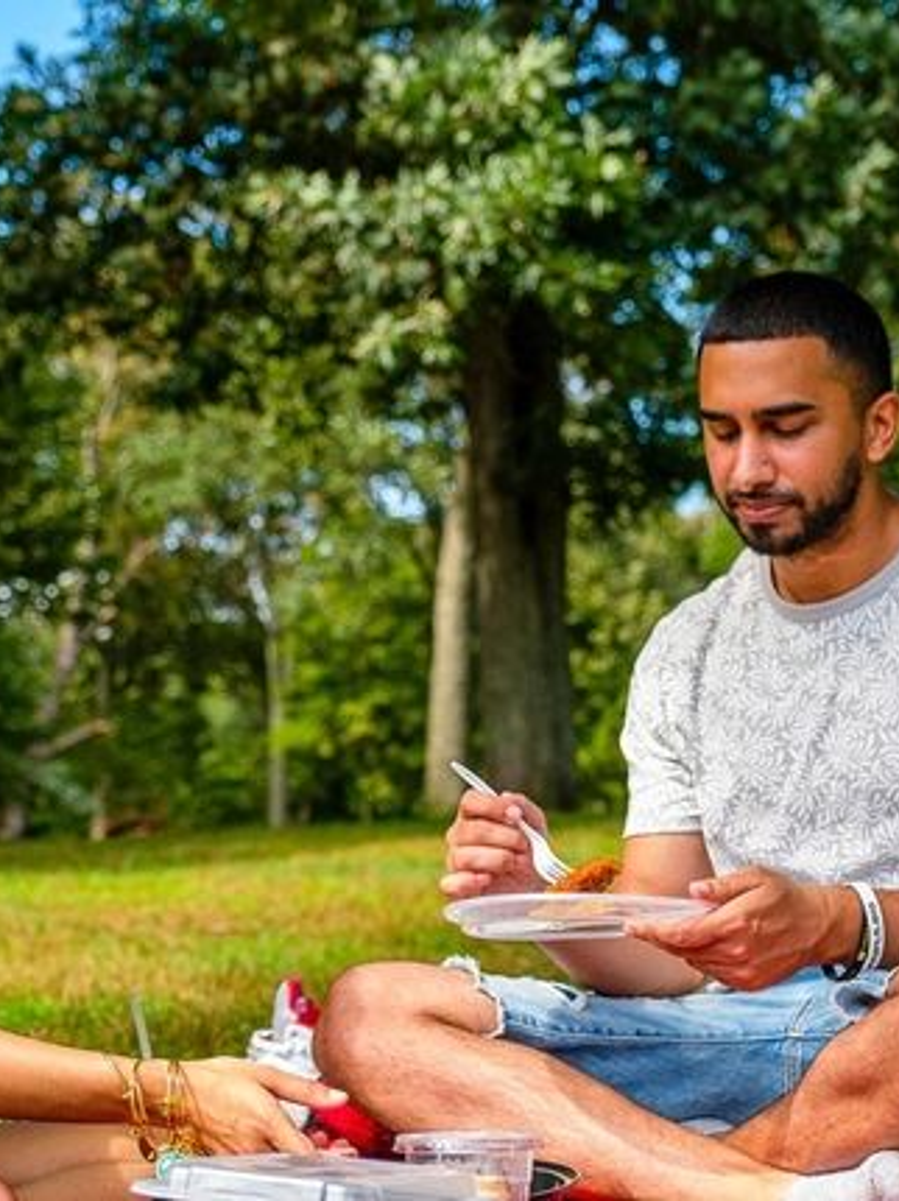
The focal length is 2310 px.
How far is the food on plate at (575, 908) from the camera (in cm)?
345.3
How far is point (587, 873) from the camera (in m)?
4.008
